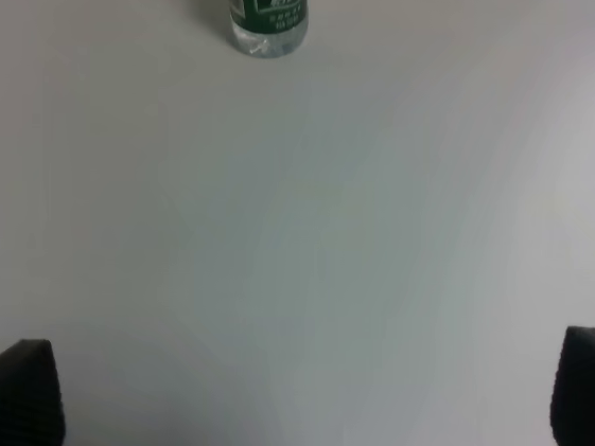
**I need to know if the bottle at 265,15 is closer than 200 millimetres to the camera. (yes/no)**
no

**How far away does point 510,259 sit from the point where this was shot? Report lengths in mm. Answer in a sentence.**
Point 510,259 sits about 378 millimetres away.

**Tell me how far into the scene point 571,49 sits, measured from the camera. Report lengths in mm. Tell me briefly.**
About 485 millimetres.

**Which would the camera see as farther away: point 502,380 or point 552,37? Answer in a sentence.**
It would be point 552,37.

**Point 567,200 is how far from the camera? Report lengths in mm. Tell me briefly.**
About 402 millimetres from the camera.

